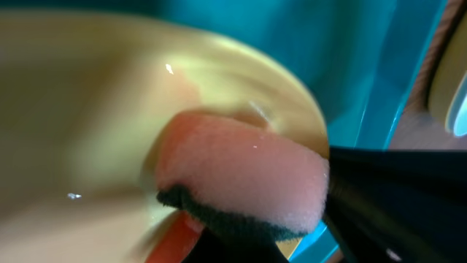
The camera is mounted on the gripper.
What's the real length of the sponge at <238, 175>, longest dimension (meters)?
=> 0.050
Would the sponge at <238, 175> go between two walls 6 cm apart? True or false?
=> true
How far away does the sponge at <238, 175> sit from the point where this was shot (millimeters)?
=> 60
